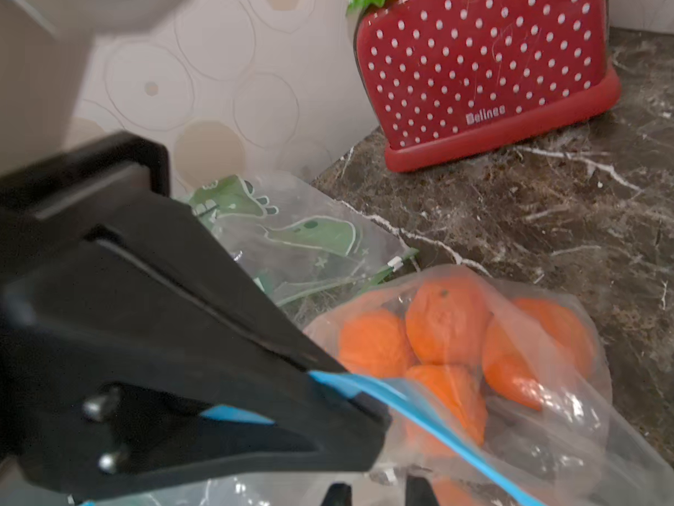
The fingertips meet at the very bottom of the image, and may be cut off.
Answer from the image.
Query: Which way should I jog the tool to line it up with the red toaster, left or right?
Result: right
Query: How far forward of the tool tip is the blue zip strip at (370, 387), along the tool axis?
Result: Roughly 0.010 m ahead of the tips.
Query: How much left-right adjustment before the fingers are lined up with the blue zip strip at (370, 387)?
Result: Close to 0.003 m left.
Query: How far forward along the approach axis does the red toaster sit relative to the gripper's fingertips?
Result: Around 0.378 m forward.
